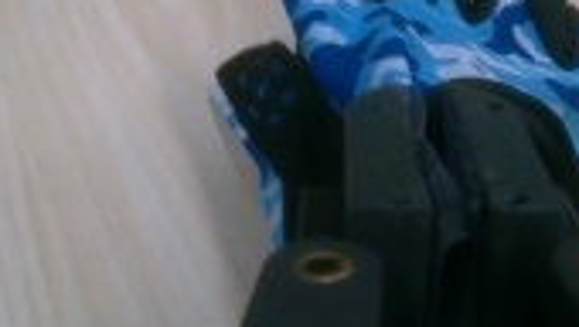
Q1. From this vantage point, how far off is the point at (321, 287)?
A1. Estimated at 6.7 cm.

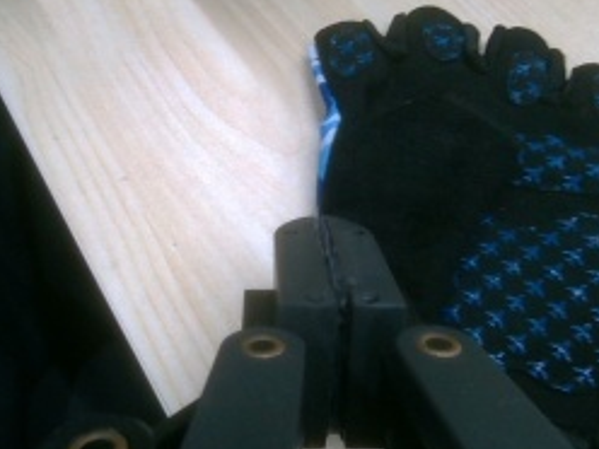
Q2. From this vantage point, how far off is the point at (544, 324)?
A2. Estimated at 12.7 cm.

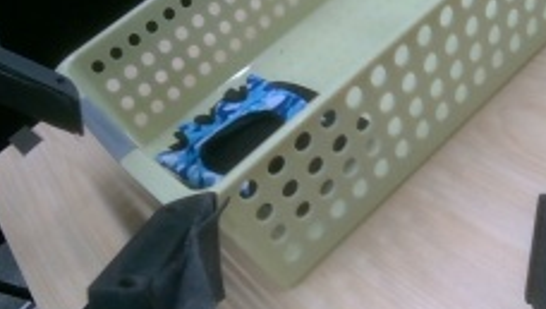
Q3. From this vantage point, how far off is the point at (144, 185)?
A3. Estimated at 22.0 cm.

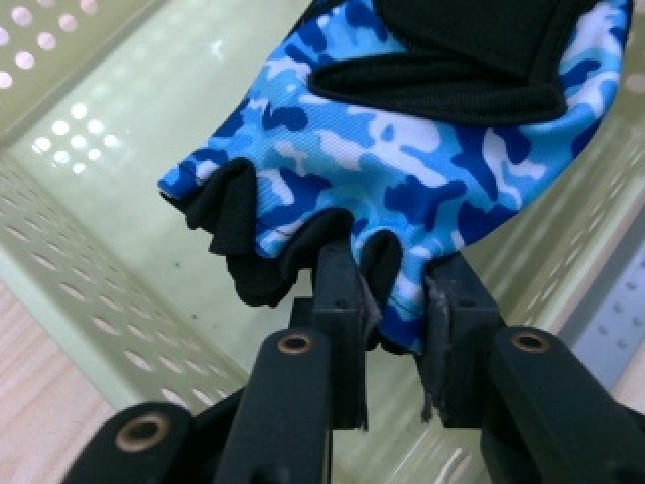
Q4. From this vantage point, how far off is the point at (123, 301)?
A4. Estimated at 15.5 cm.

